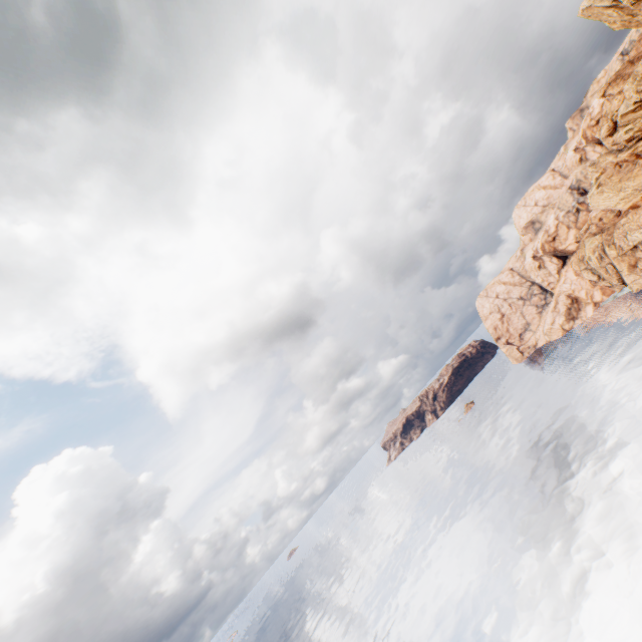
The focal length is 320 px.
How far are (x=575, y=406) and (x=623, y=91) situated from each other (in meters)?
63.9

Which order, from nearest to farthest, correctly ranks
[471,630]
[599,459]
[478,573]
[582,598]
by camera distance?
[582,598] < [471,630] < [599,459] < [478,573]

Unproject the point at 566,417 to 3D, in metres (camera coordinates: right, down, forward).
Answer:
(49.09, 19.38, 64.25)

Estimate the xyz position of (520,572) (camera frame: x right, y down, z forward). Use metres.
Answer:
(27.53, 34.74, 44.38)

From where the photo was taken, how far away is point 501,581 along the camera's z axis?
152 ft

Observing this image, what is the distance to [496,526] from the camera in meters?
57.2

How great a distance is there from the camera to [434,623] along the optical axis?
170 feet

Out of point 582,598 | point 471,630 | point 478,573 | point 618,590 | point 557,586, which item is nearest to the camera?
point 618,590

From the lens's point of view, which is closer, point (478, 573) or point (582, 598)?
point (582, 598)

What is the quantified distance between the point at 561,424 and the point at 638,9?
65.8 meters

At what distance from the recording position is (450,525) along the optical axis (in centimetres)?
7219

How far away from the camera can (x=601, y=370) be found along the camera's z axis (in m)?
66.3

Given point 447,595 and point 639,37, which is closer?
point 447,595

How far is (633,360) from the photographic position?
59.1 meters

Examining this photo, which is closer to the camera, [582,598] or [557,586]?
[582,598]

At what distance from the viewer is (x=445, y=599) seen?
53.9m

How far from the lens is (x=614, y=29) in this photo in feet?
167

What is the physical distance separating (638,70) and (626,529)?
7976 centimetres

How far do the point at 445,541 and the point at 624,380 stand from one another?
46972mm

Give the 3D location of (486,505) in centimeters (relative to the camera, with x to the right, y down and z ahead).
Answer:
(3374, 3763, 6562)

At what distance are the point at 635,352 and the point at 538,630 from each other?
51.6 meters

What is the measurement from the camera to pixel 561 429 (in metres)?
62.5

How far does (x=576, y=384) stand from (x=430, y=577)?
167 ft
